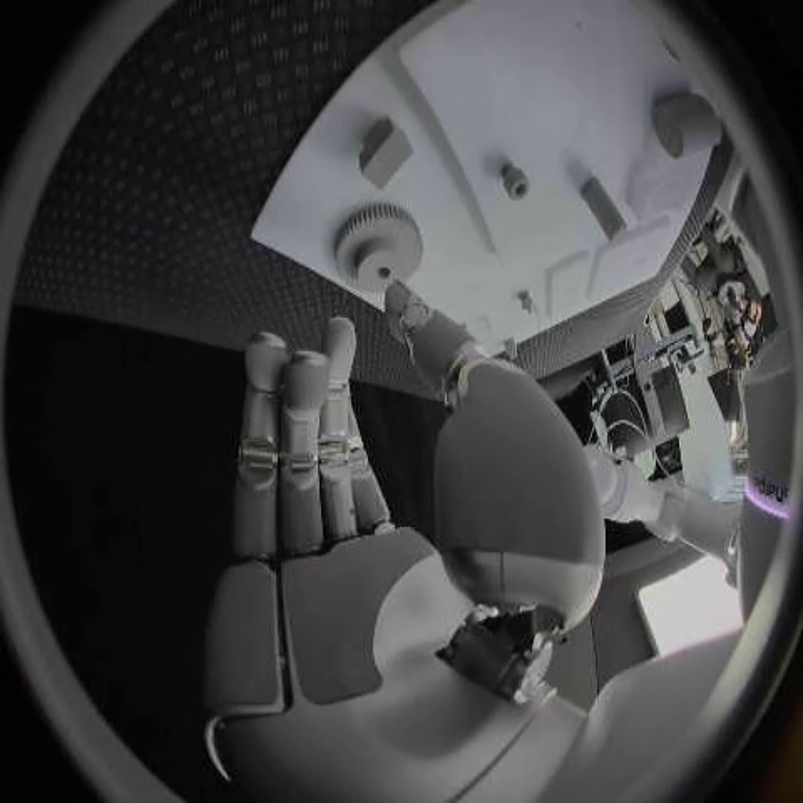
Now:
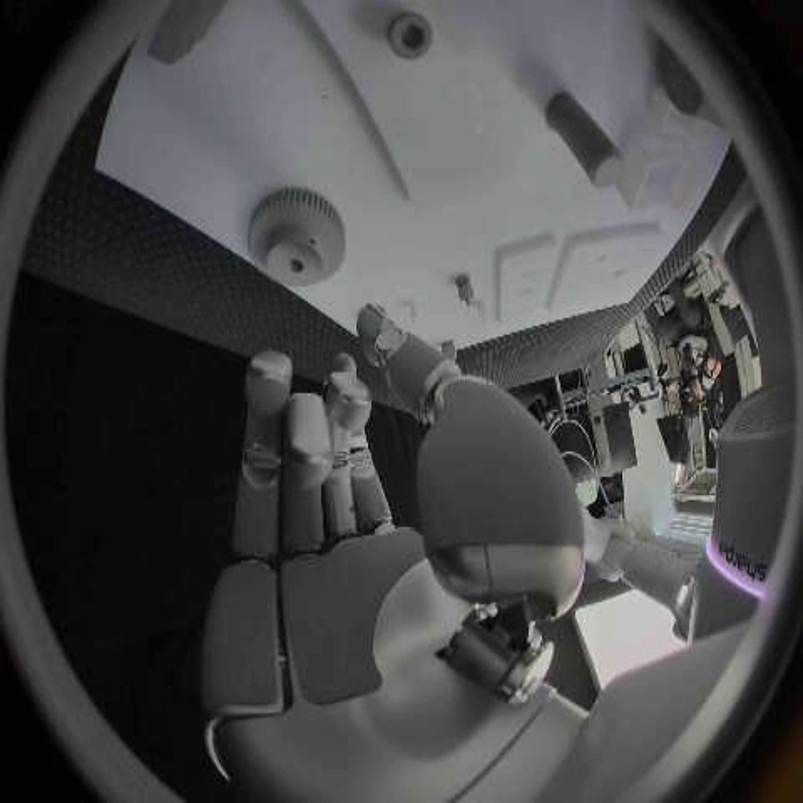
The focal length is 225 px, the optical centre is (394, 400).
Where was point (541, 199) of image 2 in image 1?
[577, 232]
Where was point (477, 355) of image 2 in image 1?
[535, 345]
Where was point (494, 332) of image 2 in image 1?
[547, 325]
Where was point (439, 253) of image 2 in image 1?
[508, 280]
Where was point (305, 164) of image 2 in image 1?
[429, 239]
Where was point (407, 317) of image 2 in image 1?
[481, 327]
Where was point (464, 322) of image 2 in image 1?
[525, 324]
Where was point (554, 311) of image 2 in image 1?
[593, 299]
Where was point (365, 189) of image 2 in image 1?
[465, 250]
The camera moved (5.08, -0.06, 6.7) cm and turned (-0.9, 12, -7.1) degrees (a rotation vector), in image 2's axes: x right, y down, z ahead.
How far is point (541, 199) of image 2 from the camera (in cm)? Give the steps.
Match in image 1: (577, 232)
Lens distortion: too large to triangulate
Depth ≈ 10.5 cm
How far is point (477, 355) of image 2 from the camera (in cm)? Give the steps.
Match in image 1: (535, 345)
Lens distortion: too large to triangulate
Depth ≈ 37.8 cm
